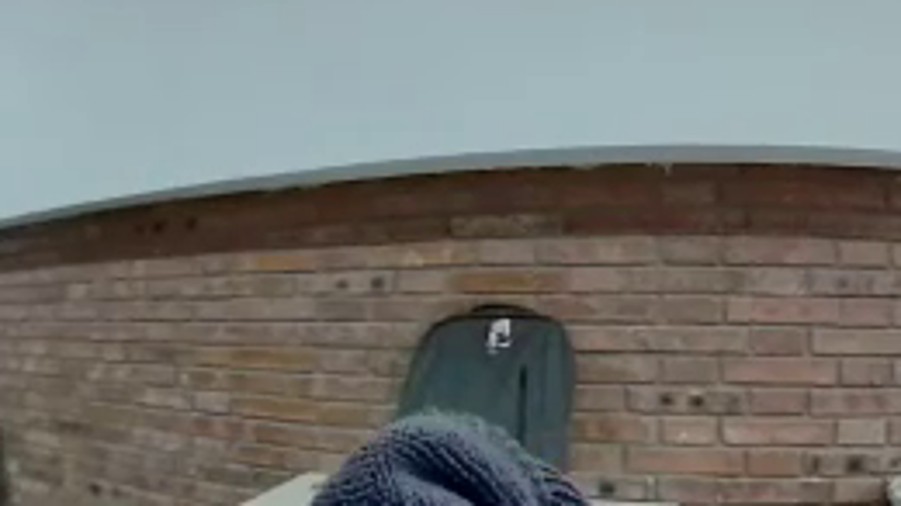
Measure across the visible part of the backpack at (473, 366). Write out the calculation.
Actual span ~ 31.0 cm
Opposite edges: (412, 347), (574, 398)
Apparent span = sqrt((574 - 412)**2 + (398 - 347)**2) = 170 px
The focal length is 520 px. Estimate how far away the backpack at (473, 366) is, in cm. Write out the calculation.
Depth = focal length * actual span / apparent span = 520 * 31.0 / 170 = 94.8 cm
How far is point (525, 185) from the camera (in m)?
1.04
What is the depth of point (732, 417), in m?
0.89
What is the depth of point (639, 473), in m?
0.95
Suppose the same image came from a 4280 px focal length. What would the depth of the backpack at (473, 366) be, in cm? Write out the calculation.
Depth = focal length * actual span / apparent span = 4280 * 31.0 / 170 = 780.5 cm
